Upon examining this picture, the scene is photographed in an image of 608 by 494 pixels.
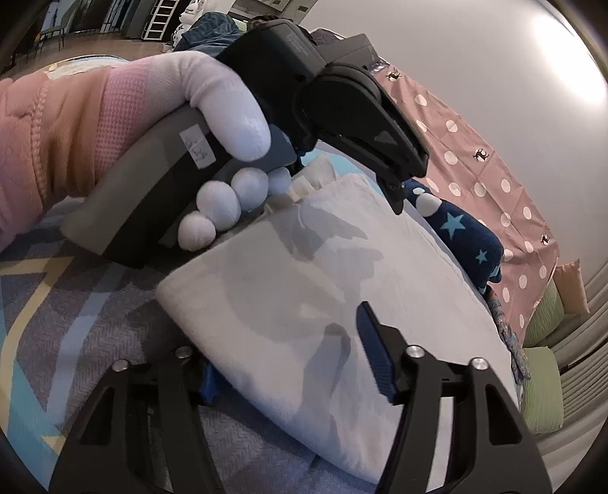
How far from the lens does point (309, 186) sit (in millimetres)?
192

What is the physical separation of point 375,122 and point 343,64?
0.115ft

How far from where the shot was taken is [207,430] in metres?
0.064

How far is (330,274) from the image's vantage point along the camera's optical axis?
0.470 ft

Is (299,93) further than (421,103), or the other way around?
(421,103)

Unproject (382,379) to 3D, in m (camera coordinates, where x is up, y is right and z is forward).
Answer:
(-0.047, 0.029, 0.069)

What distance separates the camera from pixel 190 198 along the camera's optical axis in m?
0.093

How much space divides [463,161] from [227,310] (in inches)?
45.20

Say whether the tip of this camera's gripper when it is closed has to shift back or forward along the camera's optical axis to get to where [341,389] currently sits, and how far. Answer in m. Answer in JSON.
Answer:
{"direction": "back", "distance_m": 0.030}

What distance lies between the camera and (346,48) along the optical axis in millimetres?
98

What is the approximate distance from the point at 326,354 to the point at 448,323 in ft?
0.580

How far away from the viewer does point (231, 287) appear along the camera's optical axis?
0.096m

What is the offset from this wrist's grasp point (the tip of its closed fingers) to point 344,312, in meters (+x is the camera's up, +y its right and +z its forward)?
(-0.002, 0.024, 0.001)

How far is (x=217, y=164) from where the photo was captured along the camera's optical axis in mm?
95

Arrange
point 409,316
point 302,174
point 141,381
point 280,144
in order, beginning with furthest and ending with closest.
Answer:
point 302,174
point 409,316
point 280,144
point 141,381

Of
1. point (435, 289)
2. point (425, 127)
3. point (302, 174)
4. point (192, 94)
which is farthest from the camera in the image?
point (425, 127)

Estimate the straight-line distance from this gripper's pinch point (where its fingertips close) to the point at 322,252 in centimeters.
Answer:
4.1

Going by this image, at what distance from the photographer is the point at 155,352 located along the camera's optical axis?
7.6 cm

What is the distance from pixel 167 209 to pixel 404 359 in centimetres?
10.9

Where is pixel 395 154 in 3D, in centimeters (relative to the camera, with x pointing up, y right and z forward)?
(5.4, 5.5, 12.1)

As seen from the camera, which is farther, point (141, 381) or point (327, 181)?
point (327, 181)

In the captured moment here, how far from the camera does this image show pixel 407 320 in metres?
0.167

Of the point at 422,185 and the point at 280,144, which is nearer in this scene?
the point at 280,144

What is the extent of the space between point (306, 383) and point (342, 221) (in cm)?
13.1

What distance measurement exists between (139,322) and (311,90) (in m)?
0.132

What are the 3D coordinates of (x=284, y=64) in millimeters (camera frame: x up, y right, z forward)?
(81, -8, 79)

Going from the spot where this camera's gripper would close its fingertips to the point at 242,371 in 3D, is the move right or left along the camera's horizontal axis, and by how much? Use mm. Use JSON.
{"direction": "left", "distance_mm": 23}
